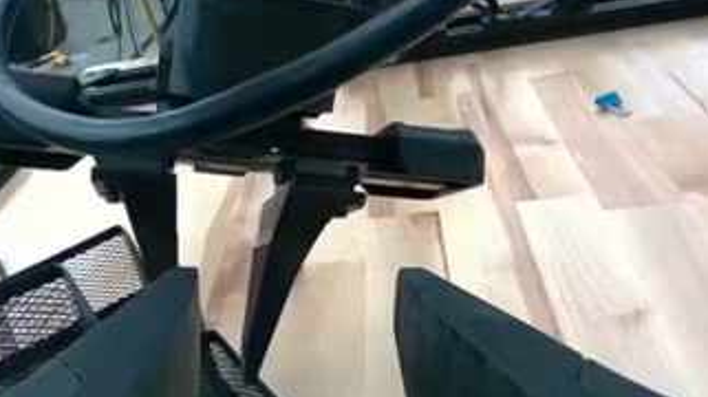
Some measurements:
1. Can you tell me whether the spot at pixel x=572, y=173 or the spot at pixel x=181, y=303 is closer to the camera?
spot at pixel x=181, y=303
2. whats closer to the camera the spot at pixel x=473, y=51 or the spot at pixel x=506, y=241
spot at pixel x=506, y=241
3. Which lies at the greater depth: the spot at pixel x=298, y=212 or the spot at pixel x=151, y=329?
spot at pixel x=298, y=212
